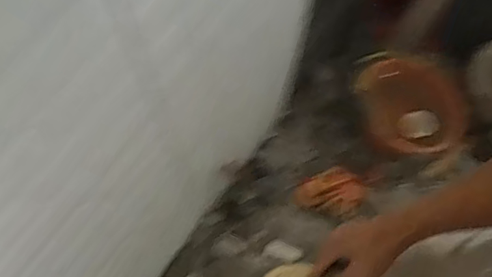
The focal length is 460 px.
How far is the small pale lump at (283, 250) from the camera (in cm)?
132.6
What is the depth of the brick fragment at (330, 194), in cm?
136.4
